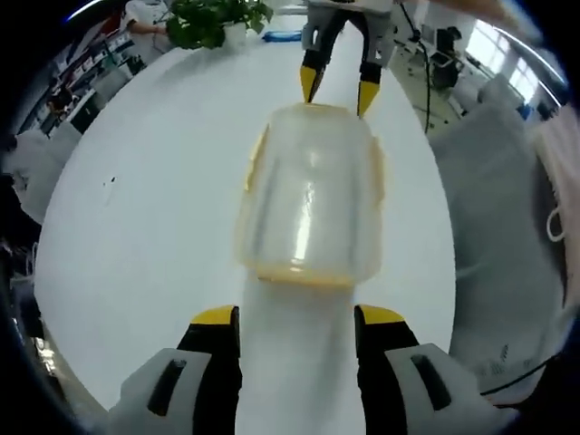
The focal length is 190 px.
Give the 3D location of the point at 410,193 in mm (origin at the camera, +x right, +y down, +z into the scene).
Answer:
(158, -34, 230)

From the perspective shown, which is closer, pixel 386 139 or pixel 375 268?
pixel 375 268

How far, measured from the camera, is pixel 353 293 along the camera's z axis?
7.17 inches

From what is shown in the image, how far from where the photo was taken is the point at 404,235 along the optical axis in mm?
207

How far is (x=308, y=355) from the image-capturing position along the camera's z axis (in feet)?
0.515

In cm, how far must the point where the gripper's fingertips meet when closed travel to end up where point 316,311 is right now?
7.1

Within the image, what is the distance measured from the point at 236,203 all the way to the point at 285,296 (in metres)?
0.120

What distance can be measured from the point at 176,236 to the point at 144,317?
0.394ft

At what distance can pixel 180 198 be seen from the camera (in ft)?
0.737

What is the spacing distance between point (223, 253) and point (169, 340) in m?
0.133

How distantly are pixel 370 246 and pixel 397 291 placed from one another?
0.204 ft

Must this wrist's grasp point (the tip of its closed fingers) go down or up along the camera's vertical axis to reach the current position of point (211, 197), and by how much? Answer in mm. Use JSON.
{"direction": "up", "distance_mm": 77}

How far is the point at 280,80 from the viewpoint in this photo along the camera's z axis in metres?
0.340

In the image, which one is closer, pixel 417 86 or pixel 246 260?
pixel 246 260

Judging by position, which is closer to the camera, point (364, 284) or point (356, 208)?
point (364, 284)

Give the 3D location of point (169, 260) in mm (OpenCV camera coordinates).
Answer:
(-152, 52, 192)

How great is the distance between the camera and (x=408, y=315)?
0.555 ft

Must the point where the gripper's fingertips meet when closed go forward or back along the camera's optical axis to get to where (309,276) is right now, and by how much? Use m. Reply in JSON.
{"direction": "forward", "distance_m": 0.058}

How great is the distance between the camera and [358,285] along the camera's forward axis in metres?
0.185

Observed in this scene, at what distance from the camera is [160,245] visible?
0.654 feet

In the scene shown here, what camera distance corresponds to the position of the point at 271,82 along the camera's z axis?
1.100 feet

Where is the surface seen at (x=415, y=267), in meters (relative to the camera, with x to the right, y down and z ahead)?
(0.141, 0.059, 0.191)

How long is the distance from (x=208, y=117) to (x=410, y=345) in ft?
1.284

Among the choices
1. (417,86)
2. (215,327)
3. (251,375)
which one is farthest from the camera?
(417,86)

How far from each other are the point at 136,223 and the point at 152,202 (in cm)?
4.2

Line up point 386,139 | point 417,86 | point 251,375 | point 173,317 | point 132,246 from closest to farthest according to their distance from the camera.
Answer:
point 251,375
point 173,317
point 132,246
point 386,139
point 417,86

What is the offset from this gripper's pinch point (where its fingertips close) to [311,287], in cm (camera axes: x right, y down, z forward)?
(1.8, 2.0, 6.0)
